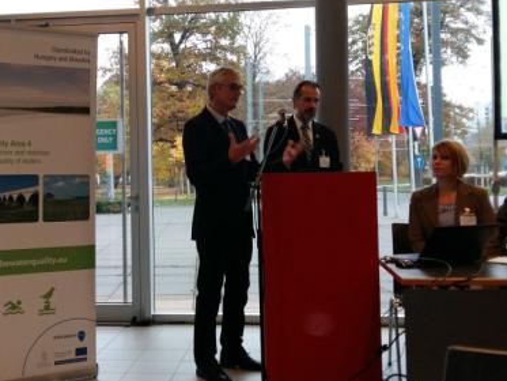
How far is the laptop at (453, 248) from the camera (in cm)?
306.1
